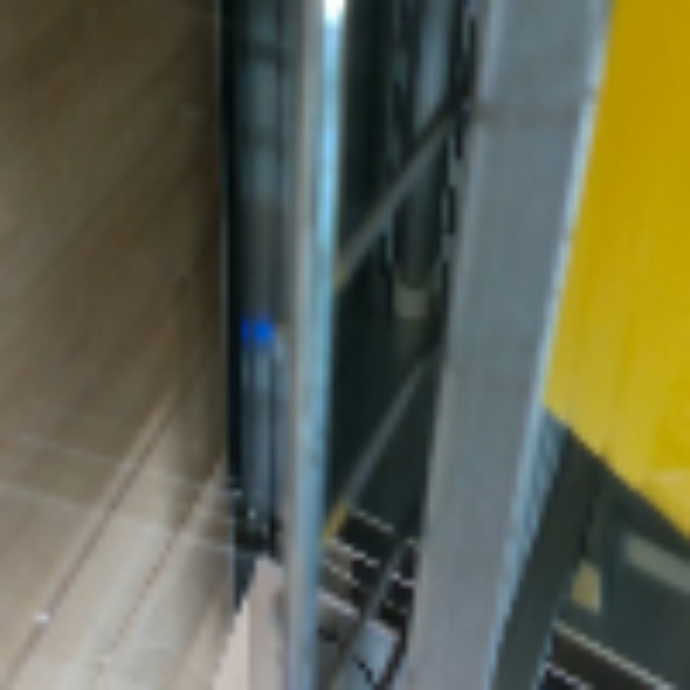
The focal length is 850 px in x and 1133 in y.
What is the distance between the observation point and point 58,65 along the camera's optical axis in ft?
0.588

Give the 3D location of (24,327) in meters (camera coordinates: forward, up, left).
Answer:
(0.183, 0.003, 0.069)

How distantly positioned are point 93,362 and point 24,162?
1.81 inches

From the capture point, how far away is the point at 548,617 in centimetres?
25.5

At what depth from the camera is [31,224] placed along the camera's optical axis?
0.180 m

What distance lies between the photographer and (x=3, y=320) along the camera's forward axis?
17.7 cm

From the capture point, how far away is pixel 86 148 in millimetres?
192

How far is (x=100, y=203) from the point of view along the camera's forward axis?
200mm

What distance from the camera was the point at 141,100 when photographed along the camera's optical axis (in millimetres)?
208

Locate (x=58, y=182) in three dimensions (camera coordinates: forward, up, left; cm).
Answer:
(18.6, 2.6, 6.2)

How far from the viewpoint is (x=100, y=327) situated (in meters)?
0.208

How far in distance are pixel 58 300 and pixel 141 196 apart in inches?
1.27

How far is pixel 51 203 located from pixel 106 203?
0.019m

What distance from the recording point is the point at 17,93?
0.169m

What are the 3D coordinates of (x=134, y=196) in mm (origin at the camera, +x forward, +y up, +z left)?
(211, 28, 52)
